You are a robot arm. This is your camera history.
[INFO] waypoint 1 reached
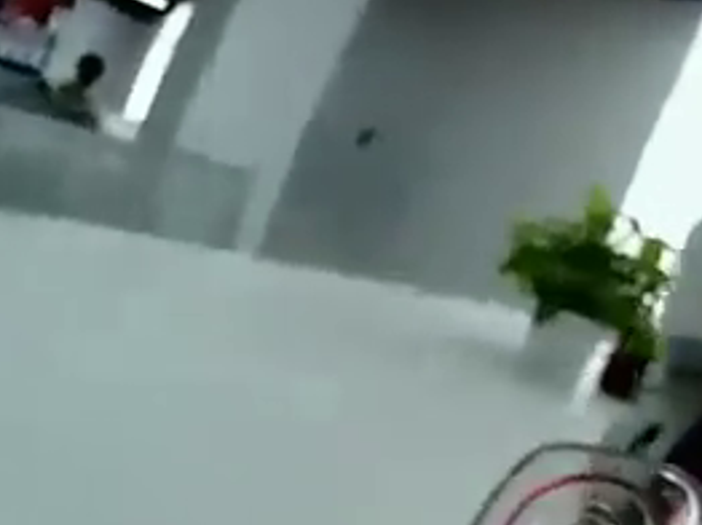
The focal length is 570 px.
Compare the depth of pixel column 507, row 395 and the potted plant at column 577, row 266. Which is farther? the potted plant at column 577, row 266
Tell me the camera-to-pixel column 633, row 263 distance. 94.6 cm
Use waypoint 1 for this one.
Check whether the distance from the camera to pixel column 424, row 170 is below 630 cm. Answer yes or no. yes
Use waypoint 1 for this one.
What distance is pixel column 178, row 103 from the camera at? 256.9 cm
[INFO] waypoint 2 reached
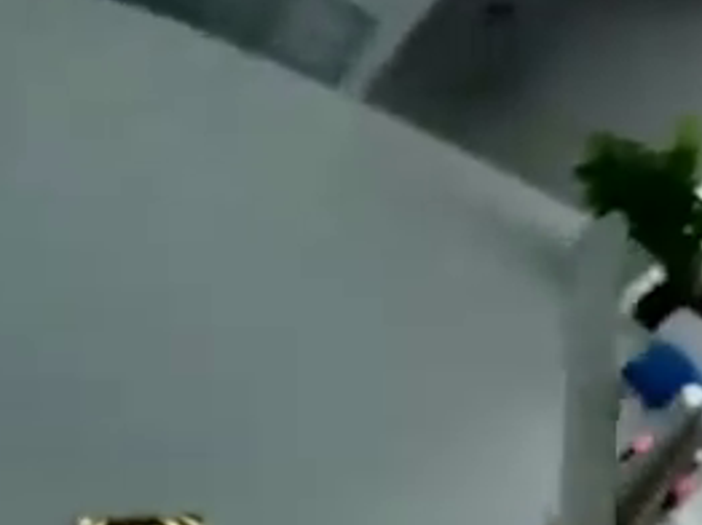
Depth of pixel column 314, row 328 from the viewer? 43.2 cm
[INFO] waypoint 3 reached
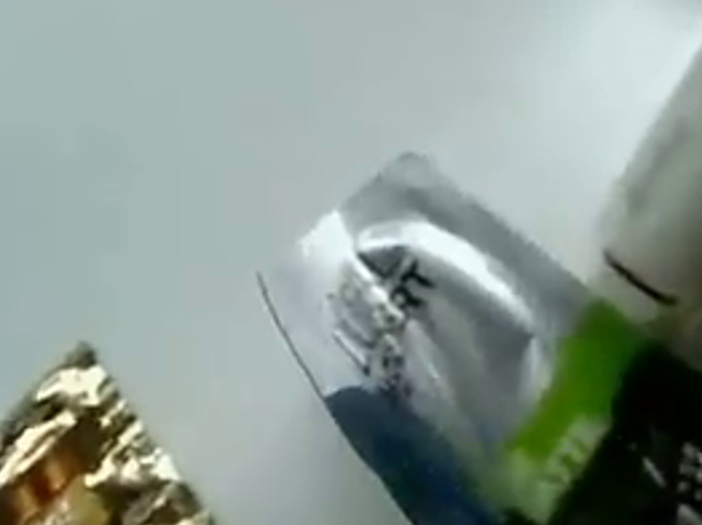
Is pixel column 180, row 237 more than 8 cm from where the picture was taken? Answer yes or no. yes
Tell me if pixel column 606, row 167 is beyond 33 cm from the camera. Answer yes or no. no
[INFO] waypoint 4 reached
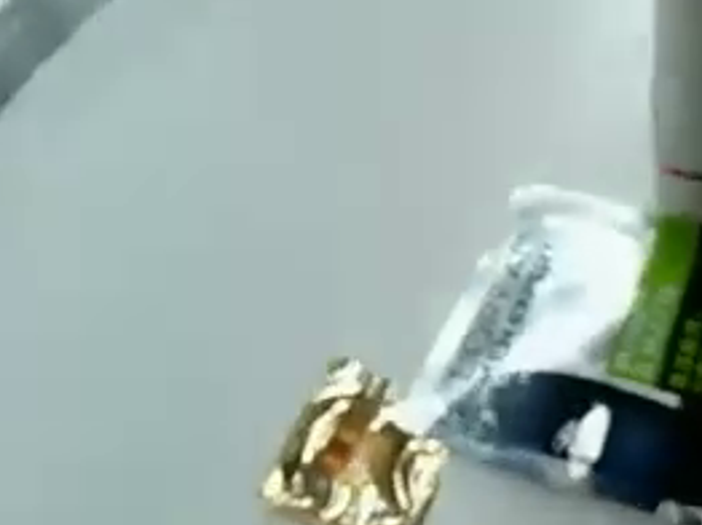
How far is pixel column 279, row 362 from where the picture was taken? 23.8 cm
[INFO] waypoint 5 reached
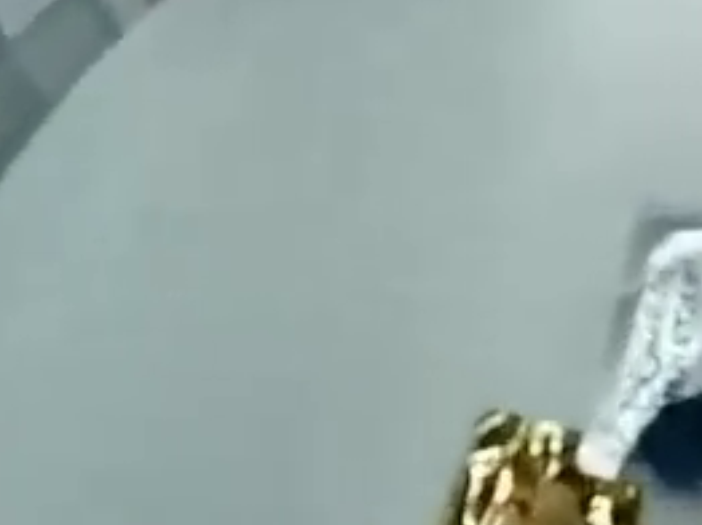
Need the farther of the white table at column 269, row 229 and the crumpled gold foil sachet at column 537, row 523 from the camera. the white table
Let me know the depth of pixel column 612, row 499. 14.8 cm
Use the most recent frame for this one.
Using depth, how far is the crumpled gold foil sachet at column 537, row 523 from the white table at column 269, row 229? 21.4 cm
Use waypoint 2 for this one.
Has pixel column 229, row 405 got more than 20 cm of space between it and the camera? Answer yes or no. yes
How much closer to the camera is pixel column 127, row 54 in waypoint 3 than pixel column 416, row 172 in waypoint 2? 76.0 cm
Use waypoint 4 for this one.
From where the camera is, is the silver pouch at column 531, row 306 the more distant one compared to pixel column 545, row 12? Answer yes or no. no
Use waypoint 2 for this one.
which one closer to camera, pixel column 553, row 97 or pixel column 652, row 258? pixel column 652, row 258
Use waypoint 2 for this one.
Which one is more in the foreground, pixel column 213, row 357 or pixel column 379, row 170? pixel column 213, row 357
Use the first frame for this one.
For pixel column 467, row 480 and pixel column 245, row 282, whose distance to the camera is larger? pixel column 245, row 282
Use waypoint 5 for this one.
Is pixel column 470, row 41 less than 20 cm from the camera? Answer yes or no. no
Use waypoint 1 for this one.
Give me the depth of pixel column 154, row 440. 37.3 cm
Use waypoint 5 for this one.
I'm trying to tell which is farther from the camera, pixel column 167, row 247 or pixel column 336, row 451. pixel column 167, row 247
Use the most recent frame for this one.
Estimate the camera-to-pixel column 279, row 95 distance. 42.2 cm
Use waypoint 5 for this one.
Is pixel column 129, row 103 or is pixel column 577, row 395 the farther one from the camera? pixel column 129, row 103
